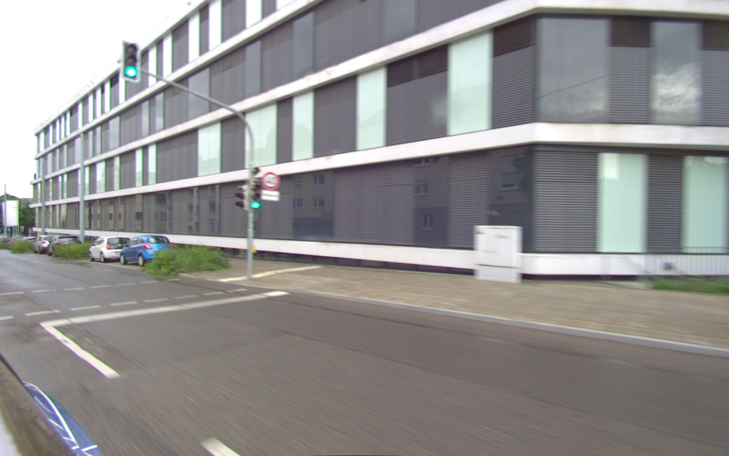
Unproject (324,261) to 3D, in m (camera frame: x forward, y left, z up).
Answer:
(16.58, 1.51, -1.48)

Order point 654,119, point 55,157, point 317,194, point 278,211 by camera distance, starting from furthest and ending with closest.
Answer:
point 55,157 → point 278,211 → point 317,194 → point 654,119

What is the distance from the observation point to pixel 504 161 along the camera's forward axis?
11.3 meters

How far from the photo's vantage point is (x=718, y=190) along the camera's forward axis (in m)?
11.2

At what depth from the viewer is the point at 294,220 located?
1758 cm

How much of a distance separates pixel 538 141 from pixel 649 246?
4.56 metres

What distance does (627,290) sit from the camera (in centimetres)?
872

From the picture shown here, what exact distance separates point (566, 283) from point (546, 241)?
1.22 m

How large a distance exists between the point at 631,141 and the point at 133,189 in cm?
3373

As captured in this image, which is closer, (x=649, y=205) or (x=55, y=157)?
(x=649, y=205)

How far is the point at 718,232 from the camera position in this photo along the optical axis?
36.7 ft

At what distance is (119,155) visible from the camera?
3299cm

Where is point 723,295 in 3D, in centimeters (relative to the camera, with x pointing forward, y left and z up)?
(786, -756, -139)

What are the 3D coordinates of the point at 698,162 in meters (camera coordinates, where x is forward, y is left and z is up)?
(11.14, -9.99, 1.83)

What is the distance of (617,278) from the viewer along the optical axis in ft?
36.2

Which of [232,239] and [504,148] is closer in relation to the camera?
[504,148]

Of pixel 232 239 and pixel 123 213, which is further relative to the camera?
pixel 123 213

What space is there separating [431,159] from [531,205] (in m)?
3.62

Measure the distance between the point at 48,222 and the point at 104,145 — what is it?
26134 mm

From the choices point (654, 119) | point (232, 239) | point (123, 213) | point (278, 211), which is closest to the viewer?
point (654, 119)

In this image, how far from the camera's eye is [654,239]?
1106cm

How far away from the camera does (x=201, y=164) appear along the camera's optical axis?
936 inches

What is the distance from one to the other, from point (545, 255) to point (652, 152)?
4.47m
